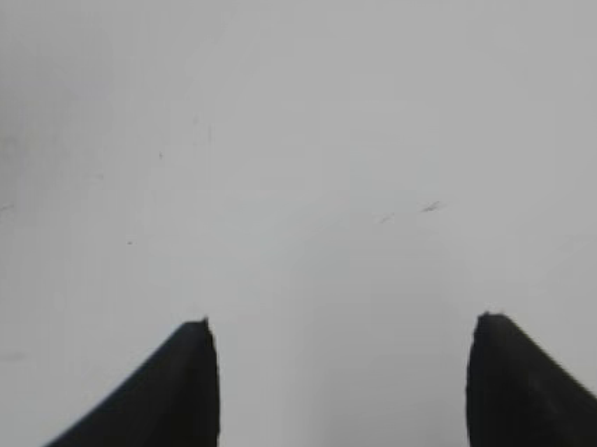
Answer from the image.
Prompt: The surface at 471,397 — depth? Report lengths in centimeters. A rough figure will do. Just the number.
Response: 12

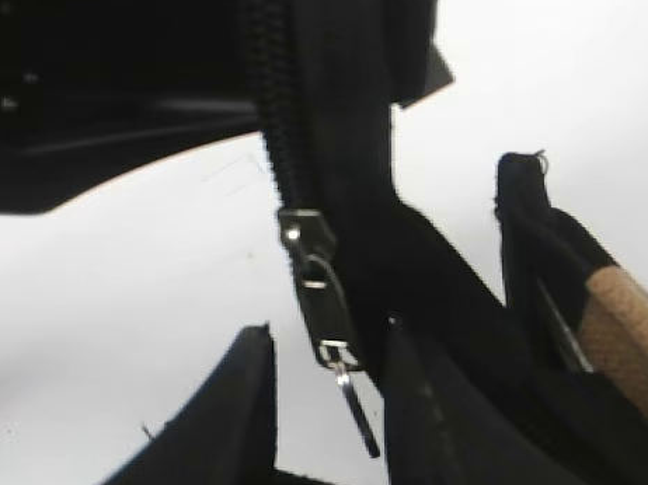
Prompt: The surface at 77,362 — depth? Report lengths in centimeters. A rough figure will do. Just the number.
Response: 40

